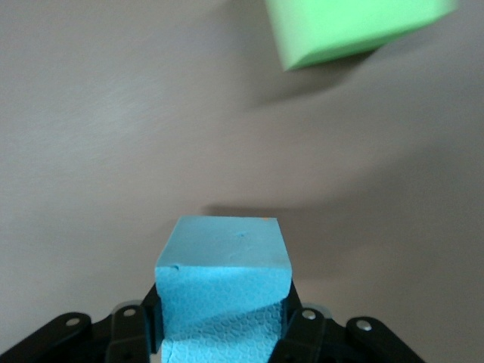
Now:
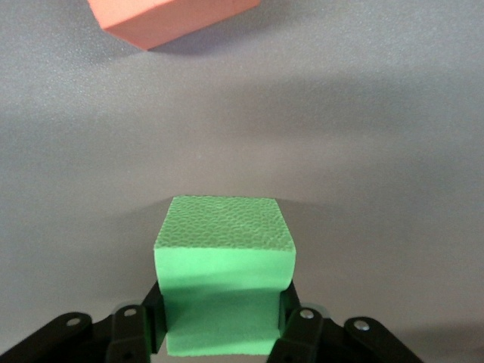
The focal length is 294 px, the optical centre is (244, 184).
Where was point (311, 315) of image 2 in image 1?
on the gripper
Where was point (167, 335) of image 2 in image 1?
moved
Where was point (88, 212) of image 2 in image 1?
[183, 12]
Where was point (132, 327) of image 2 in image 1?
on the gripper
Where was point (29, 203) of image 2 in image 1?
[128, 21]
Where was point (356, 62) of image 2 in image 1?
out of view
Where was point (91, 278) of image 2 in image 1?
[202, 95]
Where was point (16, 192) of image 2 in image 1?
[114, 12]
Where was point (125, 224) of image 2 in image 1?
[222, 15]
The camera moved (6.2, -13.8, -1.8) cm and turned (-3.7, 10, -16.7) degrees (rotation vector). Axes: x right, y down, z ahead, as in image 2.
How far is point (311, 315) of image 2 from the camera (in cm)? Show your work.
Match in image 1: it moves with the camera, so can't triangulate
Estimated depth ≈ 11.4 cm
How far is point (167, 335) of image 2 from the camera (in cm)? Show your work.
Match in image 1: it moved, so can't triangulate
Estimated depth ≈ 13.8 cm
